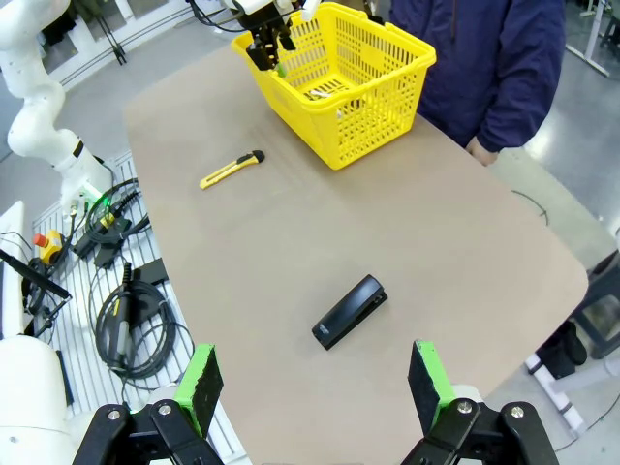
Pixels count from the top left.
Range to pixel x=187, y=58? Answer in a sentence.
The camera is 113.8 inches from pixel x=187, y=58.
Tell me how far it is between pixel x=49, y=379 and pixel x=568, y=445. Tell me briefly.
Straight line: 63.4 inches.
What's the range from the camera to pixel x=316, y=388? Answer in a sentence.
Pixel x=316, y=388 sits about 18.0 inches away.
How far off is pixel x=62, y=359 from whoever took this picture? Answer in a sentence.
The camera is 27.8 inches from pixel x=62, y=359.
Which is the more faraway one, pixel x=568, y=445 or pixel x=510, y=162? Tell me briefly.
Probably pixel x=510, y=162.
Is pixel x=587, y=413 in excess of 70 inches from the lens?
No
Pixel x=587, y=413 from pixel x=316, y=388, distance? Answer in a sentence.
It comes to 52.1 inches.
